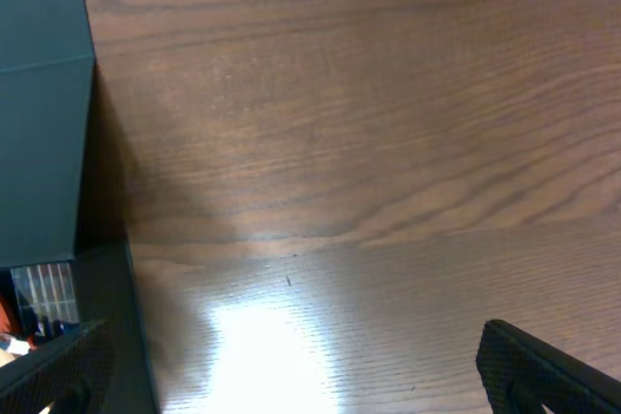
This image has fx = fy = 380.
<question>lateral delta fingertips to the container near 1,130
Answer in cm. Tell me briefly.</question>
<answer>24.6 cm to the left, approximately.</answer>
<question>How far ahead along the tool axis is the container near 1,130 from the TCP? Answer in cm. Tell me briefly.</question>
<answer>It's 24.3 cm.</answer>
